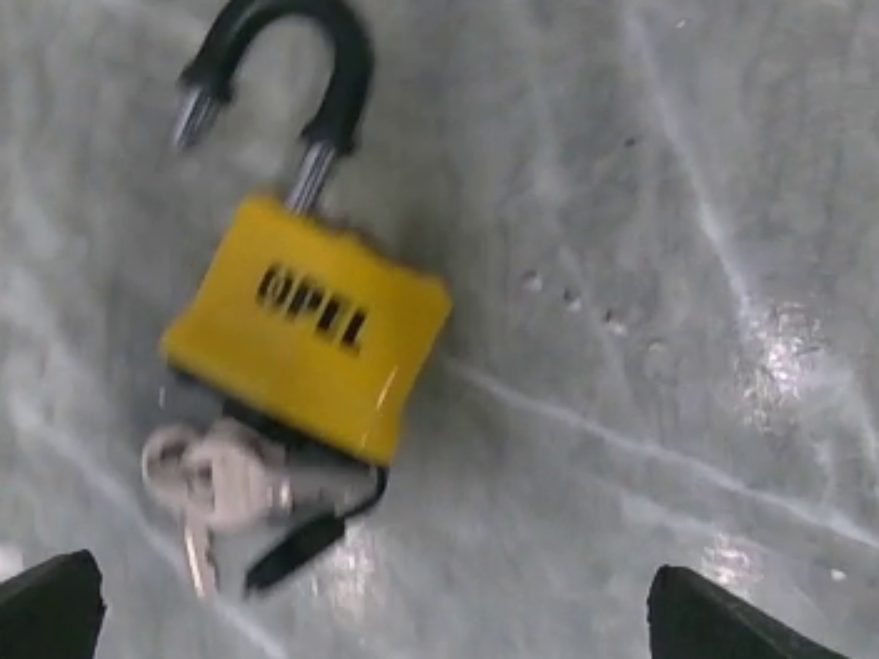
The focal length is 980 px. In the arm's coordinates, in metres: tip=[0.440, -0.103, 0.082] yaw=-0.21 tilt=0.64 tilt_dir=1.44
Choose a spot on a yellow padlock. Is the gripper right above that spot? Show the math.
Yellow padlock: pixel (305, 323)
Spot straight below the gripper: (404, 480)
Error right in the picture ~ -0.017 m
Error up in the picture ~ 0.036 m
Picture right, in the arm's axes = (cos(yaw), sin(yaw)) = (cos(-0.21), sin(-0.21)) = (0.978, -0.208)
Picture up, in the arm's axes = (-sin(yaw), cos(yaw)) = (0.208, 0.978)
Move = error right * picture right + error up * picture up = -0.017 * (0.978, -0.208) + 0.036 * (0.208, 0.978) = (-0.009, 0.039) m
Target = tip + move = (0.440, -0.103) + (-0.009, 0.039) = (0.431, -0.064) m
Length of the move = sqrt((-0.009)**2 + 0.039**2) = 0.040 m
Lined up (within 0.02 m)? 0.040 >= 0.02, so no
